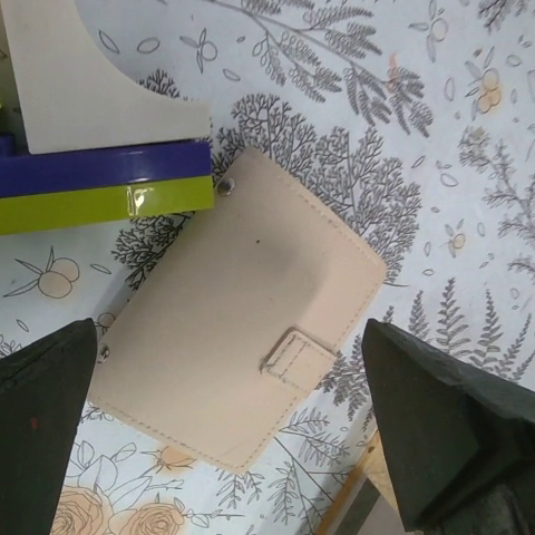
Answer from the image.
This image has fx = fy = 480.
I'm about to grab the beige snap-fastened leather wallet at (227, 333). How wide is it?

roughly 10.6cm

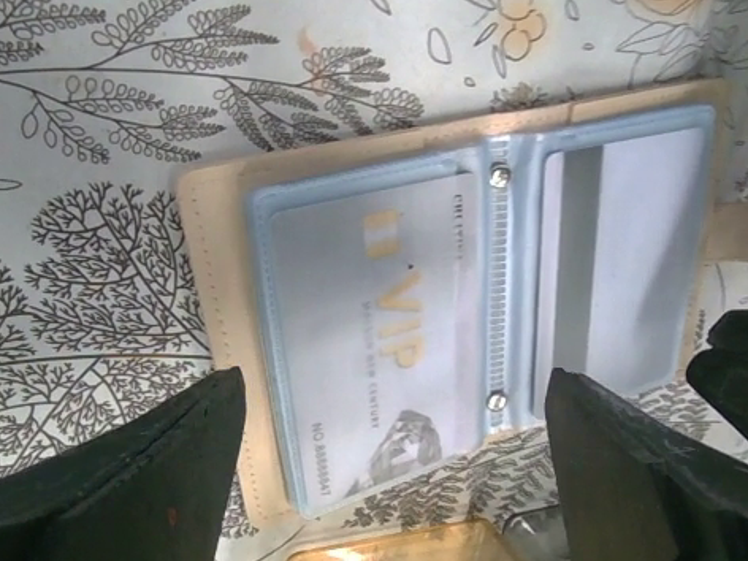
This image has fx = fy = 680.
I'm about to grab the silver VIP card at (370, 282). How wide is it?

roughly 5.6cm

